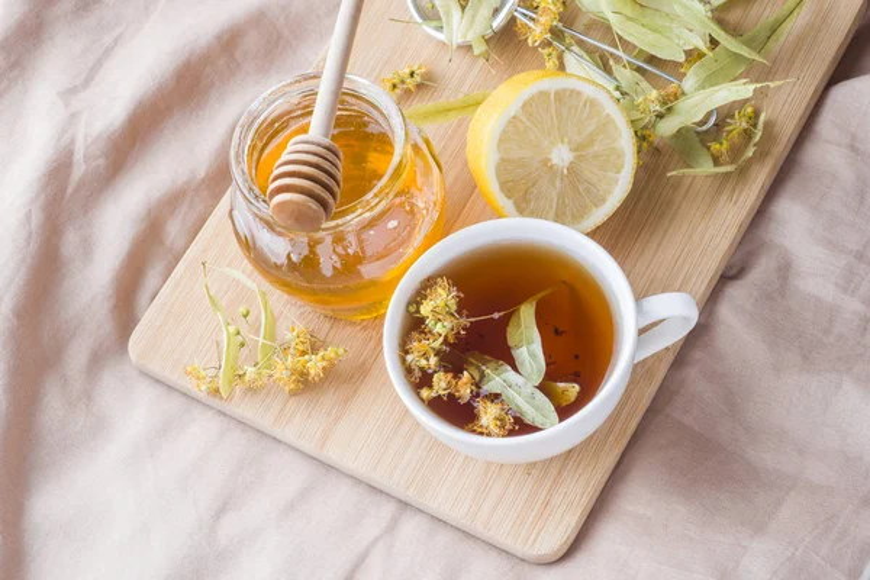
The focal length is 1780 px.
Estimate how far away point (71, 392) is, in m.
0.772
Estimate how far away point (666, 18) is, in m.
0.724
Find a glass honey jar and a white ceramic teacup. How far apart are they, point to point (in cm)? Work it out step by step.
Glass honey jar: pixel (363, 210), depth ≈ 66.2 cm
White ceramic teacup: pixel (622, 337), depth ≈ 65.2 cm
Offset across the image ≈ 10.6 cm
Depth offset = 66.2 - 65.2 = 1.0 cm
Total distance = sqrt(offset across the image^2 + depth offset^2) = sqrt(10.6^2 + 1.0^2) = 10.6 cm
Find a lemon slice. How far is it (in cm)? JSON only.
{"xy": [553, 150], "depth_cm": 69.7}
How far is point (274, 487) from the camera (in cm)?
74.4
